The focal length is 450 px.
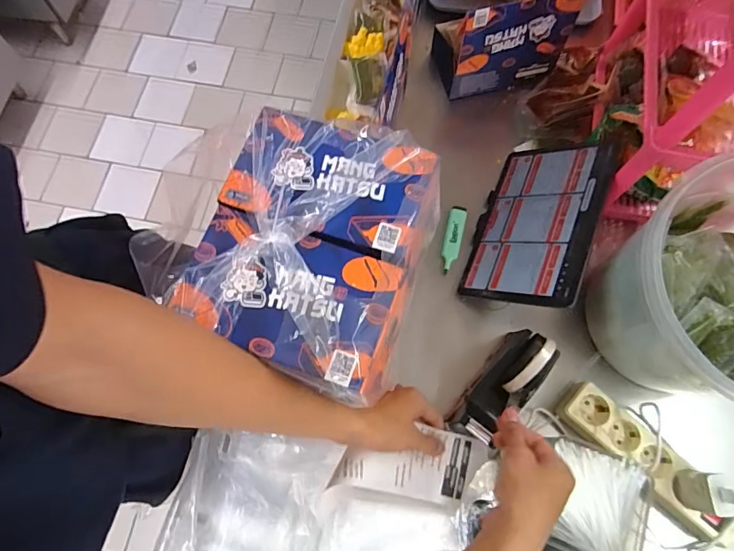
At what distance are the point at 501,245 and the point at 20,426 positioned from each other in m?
0.567

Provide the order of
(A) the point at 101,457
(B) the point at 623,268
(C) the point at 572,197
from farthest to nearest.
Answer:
1. (C) the point at 572,197
2. (B) the point at 623,268
3. (A) the point at 101,457

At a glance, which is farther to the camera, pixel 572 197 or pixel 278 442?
pixel 572 197

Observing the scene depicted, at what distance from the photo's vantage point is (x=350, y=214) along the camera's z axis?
0.398m

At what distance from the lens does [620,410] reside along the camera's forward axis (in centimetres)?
57.9

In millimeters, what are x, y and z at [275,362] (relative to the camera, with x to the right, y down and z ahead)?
(-74, 71, 365)

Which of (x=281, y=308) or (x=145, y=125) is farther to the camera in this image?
(x=145, y=125)

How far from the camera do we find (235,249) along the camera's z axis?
0.375m

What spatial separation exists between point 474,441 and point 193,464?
0.356 m

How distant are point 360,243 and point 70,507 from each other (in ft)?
0.905

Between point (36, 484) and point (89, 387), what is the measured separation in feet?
0.194

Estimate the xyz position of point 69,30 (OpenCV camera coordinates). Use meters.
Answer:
(-1.344, -1.105, 2.051)

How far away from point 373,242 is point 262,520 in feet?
1.234

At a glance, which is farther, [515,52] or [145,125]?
[145,125]

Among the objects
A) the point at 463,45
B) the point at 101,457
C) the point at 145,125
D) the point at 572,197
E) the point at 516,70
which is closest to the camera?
the point at 101,457

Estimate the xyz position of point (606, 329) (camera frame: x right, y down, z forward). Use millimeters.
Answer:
(310, 71, 592)

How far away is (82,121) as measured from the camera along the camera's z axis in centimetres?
191.4

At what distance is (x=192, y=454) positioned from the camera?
1.889ft

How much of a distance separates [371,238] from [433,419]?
0.253 meters

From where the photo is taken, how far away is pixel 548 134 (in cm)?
74.6

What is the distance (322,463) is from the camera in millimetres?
571

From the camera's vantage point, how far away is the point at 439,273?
26.90 inches

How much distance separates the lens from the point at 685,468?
55.7 cm
